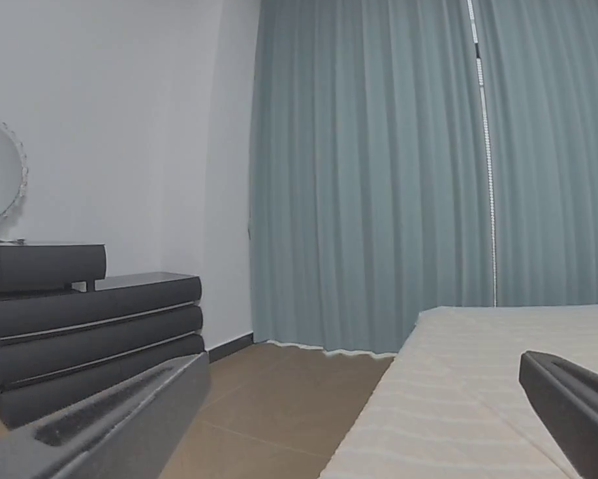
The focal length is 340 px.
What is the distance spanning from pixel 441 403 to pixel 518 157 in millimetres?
1538

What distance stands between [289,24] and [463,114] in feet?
4.984

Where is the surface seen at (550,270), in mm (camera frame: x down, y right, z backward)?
(207, 1360, -1555)

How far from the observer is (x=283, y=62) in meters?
2.335

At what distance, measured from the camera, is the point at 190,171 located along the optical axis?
213.4 cm

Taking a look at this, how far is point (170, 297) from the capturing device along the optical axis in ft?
6.349

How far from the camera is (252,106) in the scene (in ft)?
8.059

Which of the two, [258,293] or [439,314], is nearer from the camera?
[439,314]

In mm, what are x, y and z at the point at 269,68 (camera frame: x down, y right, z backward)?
(-1282, -260, -2396)

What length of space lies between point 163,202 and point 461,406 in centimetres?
210.4

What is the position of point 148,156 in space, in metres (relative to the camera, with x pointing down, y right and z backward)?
(-0.511, -0.990, -2.117)

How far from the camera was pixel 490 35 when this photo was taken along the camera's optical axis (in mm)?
1624

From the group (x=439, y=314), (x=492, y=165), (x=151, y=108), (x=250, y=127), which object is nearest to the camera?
(x=439, y=314)

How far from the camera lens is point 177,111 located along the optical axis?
7.201 feet

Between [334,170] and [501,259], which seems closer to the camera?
[501,259]

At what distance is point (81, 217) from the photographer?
175.1 centimetres

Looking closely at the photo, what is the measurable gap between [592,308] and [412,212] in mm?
1104

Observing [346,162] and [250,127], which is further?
[250,127]

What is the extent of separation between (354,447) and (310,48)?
2.416 m

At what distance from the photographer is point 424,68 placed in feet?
6.038

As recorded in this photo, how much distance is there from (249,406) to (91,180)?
1.458 metres

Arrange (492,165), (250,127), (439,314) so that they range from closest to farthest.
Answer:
(439,314) < (492,165) < (250,127)

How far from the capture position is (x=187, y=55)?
2.178m
